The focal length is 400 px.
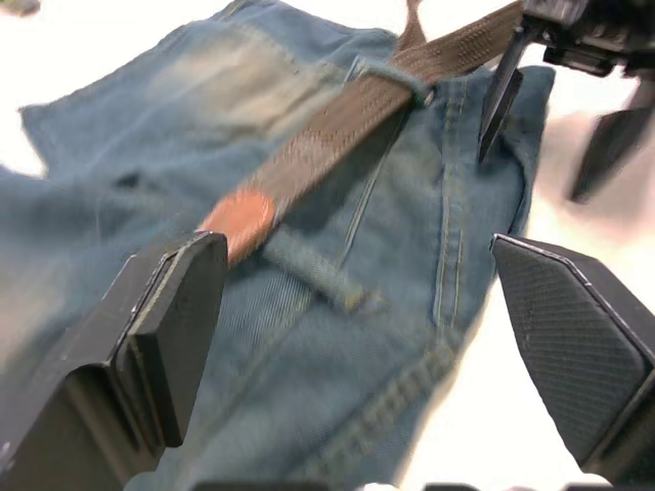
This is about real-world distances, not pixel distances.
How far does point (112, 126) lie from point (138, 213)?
0.362 ft

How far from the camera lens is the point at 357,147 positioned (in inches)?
9.83

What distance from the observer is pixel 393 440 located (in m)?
0.167

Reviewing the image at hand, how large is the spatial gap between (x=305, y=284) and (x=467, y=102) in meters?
0.160

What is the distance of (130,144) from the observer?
28.9cm

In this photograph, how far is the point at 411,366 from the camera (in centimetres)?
18.2

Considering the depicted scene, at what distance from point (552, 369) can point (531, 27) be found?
0.205m

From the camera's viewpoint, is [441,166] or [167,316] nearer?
[167,316]

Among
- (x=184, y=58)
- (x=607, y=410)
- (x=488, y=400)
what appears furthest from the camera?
(x=184, y=58)

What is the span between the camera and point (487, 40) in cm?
27.2

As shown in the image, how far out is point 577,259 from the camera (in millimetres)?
76

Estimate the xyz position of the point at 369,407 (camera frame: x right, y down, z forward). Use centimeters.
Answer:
(1.8, 7.0, 17.3)

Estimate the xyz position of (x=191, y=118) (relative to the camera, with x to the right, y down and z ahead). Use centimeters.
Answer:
(-10.2, -9.5, 30.2)

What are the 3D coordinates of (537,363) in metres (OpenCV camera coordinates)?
(0.043, 0.025, 0.083)

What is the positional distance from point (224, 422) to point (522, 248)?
0.143 meters

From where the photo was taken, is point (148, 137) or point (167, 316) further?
point (148, 137)

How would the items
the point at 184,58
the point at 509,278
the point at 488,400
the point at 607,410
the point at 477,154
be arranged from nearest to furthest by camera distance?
the point at 607,410, the point at 509,278, the point at 488,400, the point at 477,154, the point at 184,58

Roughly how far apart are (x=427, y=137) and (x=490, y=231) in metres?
0.078

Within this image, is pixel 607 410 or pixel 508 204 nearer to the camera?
pixel 607 410

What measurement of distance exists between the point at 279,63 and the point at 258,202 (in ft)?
0.552

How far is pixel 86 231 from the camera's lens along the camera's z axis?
24.5 centimetres

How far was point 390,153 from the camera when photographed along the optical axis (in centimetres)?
25.2

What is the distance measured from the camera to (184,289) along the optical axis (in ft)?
0.232
